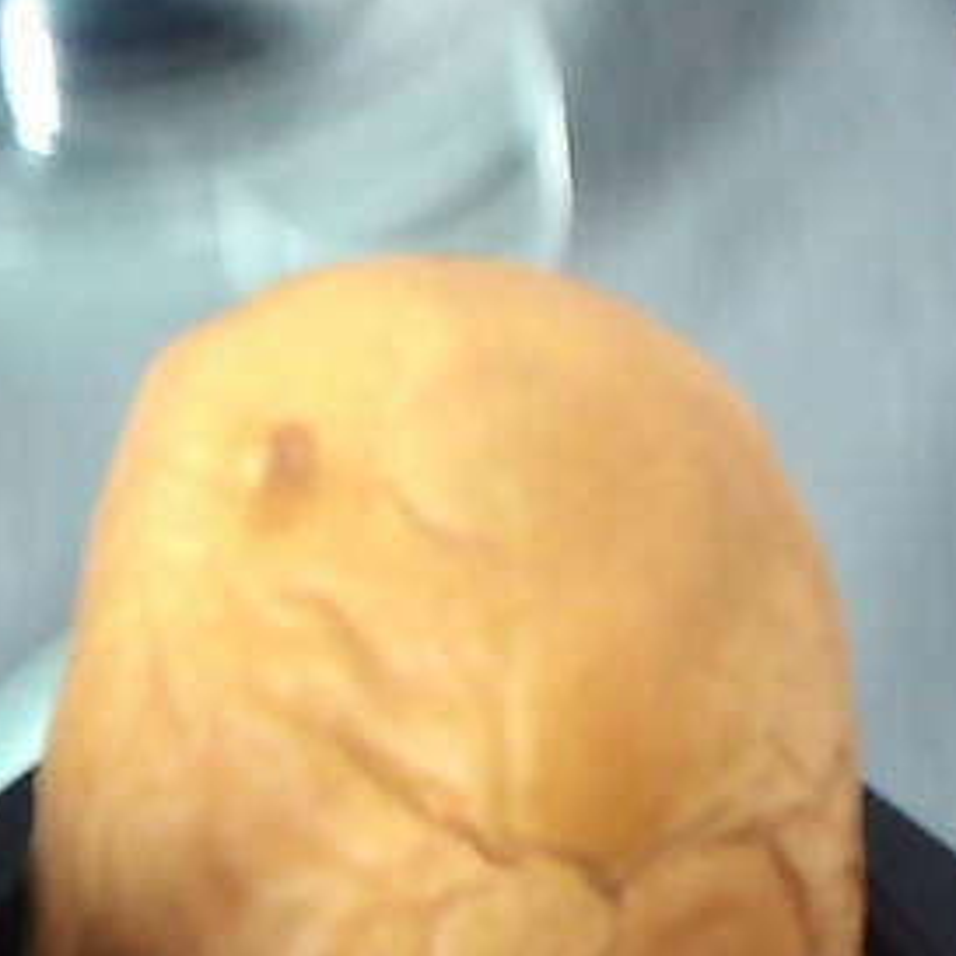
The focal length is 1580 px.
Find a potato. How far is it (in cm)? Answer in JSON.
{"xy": [446, 789], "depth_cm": 7.8}
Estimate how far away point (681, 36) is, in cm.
43.4
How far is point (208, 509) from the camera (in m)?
0.092
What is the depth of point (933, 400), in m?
0.419
